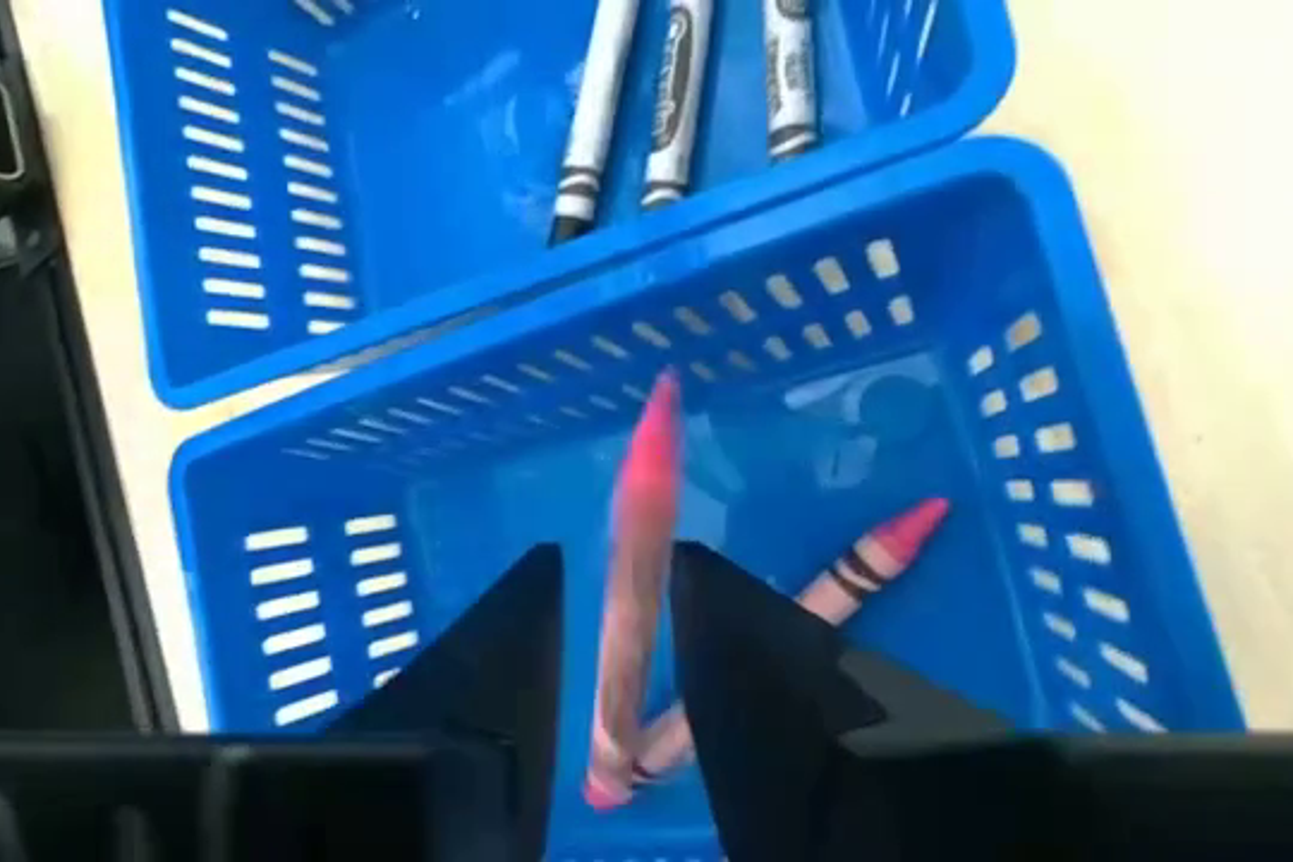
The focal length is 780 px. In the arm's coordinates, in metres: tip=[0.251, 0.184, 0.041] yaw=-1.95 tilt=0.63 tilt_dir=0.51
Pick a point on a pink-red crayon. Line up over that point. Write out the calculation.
Pink-red crayon: at (611, 755)
Going straight down, the gripper lands at: (729, 535)
Gap right in the picture ≈ -0.017 m
Gap up in the picture ≈ -0.040 m
Picture right, in the arm's axes = (cos(yaw), sin(yaw)) = (cos(-1.95), sin(-1.95)) = (-0.370, -0.929)
Picture up, in the arm's axes = (-sin(yaw), cos(yaw)) = (0.929, -0.370)
Move = gap right × picture right + gap up × picture up = -0.017 × (-0.370, -0.929) + (-0.040) × (0.929, -0.370) = (-0.031, 0.031) m
Goal = tip + move = (0.251, 0.184) + (-0.031, 0.031) = (0.220, 0.215) m
Distance to move = √((-0.031)² + 0.031²) = 0.044 m
Lined up to begin with (within 0.02 m)? 0.044 ≥ 0.02, so no
